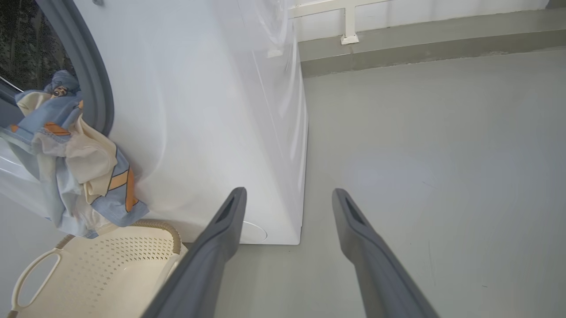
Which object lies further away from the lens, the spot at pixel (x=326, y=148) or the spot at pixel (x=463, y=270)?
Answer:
The spot at pixel (x=326, y=148)
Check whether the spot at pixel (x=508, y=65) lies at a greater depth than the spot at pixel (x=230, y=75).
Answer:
Yes
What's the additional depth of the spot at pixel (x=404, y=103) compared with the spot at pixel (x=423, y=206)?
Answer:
22.6 cm
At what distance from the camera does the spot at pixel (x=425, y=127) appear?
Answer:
57.8 cm
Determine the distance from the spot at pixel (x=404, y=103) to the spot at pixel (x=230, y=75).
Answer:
65.2 cm
